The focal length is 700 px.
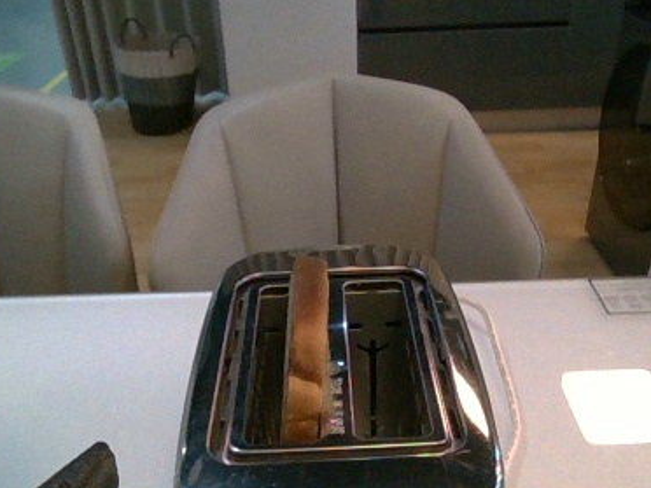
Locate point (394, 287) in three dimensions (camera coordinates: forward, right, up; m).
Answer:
(0.443, 0.044, -0.028)

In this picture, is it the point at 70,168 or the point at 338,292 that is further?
the point at 70,168

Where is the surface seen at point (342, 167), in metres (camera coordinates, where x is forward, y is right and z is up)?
(0.951, 0.023, 0.102)

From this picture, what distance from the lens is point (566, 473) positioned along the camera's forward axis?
540 mm

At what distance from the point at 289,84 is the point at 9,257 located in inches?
18.28

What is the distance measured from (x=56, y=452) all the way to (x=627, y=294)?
0.610 meters

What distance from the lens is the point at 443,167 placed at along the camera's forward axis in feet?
3.064

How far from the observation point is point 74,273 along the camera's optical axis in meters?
0.950

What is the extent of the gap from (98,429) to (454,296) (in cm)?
35.4

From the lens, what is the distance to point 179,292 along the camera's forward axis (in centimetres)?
83.2

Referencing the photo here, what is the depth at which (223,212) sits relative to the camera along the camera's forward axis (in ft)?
2.934

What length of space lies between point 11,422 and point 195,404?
0.357 meters

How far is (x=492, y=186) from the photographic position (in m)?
0.899

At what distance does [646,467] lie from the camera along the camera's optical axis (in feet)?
1.787

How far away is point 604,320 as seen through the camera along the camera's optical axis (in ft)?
2.401

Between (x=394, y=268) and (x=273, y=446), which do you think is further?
(x=394, y=268)

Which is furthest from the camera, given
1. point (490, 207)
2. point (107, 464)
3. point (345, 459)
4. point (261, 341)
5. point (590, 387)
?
point (490, 207)

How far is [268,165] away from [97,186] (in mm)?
222

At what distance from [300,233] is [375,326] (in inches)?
19.46

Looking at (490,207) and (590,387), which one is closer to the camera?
(590,387)

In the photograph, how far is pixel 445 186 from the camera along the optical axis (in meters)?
0.934

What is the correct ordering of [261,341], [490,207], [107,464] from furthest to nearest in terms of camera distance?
[490,207] > [261,341] > [107,464]

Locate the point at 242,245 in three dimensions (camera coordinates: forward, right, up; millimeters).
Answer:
(915, -108, -4)
